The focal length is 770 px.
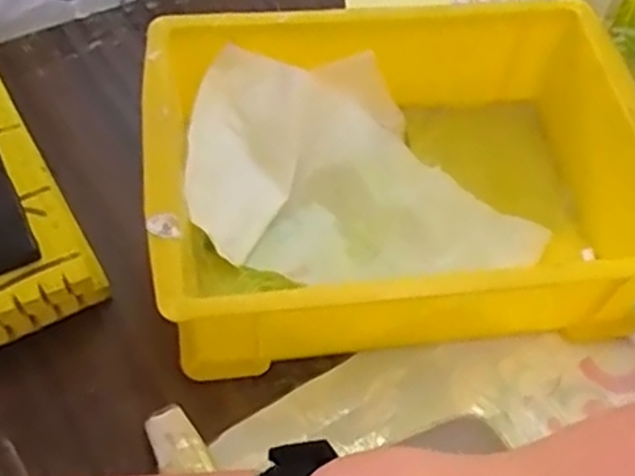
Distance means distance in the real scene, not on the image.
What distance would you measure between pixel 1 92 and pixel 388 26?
0.21 m

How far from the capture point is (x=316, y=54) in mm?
423

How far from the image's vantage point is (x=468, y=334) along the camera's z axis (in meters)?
0.38

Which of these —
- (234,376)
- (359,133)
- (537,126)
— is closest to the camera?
(234,376)

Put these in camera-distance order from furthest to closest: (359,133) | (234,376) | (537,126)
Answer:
1. (537,126)
2. (359,133)
3. (234,376)

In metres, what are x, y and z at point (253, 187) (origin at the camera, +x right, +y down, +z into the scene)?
(-0.034, -0.026, 0.404)

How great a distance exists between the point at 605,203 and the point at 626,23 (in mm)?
102

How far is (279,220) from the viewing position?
41.1 centimetres

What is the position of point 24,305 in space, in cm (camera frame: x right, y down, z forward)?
(-13.4, 3.1, 35.2)

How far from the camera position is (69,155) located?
1.506 feet

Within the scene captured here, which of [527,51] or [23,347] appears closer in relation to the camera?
[23,347]

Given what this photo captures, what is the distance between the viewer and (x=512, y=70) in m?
0.45

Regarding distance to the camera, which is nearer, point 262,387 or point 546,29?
point 262,387

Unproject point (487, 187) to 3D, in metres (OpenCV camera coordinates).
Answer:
(0.095, -0.028, 0.432)

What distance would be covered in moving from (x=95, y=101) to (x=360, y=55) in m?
0.17

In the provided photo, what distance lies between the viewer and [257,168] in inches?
16.05

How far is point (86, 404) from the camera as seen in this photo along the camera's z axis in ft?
1.20

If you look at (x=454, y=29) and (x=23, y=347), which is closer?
(x=23, y=347)

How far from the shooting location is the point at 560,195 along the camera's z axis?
1.413 ft

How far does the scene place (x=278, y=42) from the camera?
1.362 feet

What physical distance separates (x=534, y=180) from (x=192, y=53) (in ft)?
0.66

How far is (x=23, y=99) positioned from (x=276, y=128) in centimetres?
16.2

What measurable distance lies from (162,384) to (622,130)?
25.9 cm
